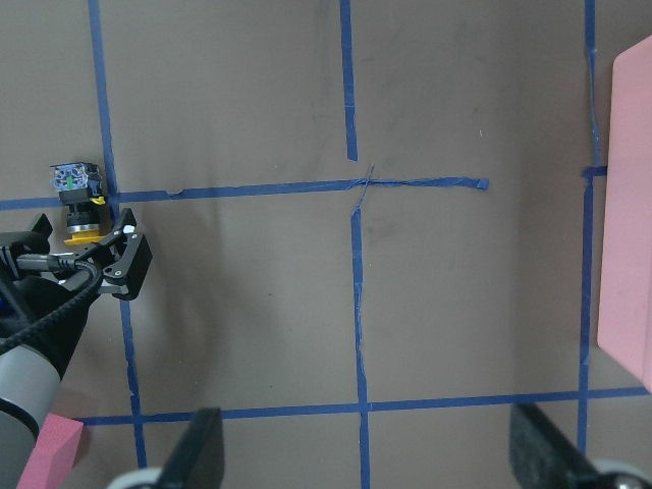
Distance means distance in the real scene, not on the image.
measured distance the spot at x=56, y=357 to the spot at x=109, y=430: 22.6 cm.
camera range to the spot at x=56, y=357: 32.3 cm.
spatial distance the spot at x=473, y=210 to the spot at x=603, y=464: 31.9 cm.
the spot at x=431, y=430 depth: 50.9 cm.
farther from viewpoint the spot at x=603, y=464 vs the spot at x=622, y=21: The spot at x=603, y=464.
